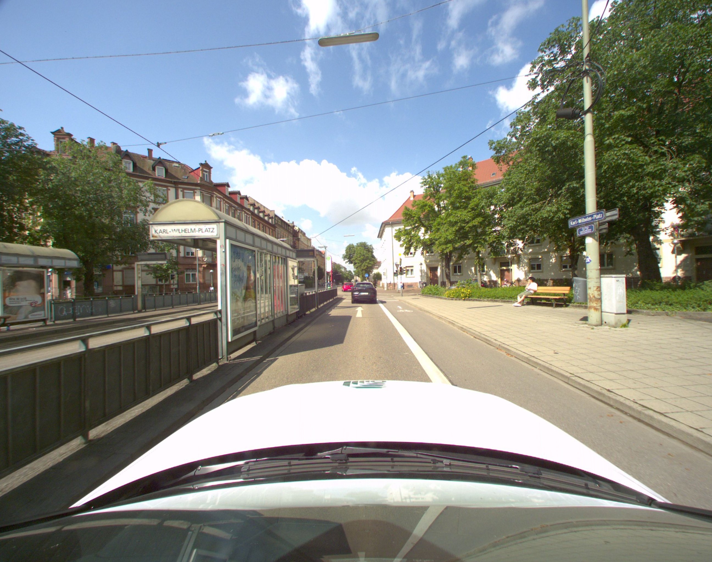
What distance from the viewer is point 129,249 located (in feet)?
72.8

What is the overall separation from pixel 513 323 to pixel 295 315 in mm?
7294

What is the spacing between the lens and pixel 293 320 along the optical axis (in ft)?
31.2

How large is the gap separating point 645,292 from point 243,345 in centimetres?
1295

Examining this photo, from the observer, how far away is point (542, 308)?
10.7 m

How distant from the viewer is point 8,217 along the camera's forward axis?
17.2 metres

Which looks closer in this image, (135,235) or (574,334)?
(574,334)

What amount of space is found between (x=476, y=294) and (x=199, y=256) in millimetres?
37476

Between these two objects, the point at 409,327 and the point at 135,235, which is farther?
the point at 135,235

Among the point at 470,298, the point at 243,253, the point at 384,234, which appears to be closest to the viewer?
the point at 243,253

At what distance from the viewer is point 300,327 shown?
8.49 meters

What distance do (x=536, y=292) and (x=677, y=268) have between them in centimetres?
1782

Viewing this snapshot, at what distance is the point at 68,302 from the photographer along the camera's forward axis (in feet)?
36.1

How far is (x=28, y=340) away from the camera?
794 cm

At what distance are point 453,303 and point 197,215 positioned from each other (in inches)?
538

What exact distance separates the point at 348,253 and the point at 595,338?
73236 millimetres

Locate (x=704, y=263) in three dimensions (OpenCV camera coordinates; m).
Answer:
(26.45, -1.18, 20.51)

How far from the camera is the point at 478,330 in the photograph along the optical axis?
7469 millimetres

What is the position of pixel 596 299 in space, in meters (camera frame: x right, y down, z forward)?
(6.29, 0.54, 7.13)

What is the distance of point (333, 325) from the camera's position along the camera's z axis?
9.23 metres

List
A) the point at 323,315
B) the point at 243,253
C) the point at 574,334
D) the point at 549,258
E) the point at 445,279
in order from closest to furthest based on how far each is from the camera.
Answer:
the point at 243,253
the point at 574,334
the point at 323,315
the point at 549,258
the point at 445,279

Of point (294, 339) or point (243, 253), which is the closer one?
point (243, 253)

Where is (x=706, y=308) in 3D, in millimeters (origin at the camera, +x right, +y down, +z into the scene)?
(10071, 830, 7768)
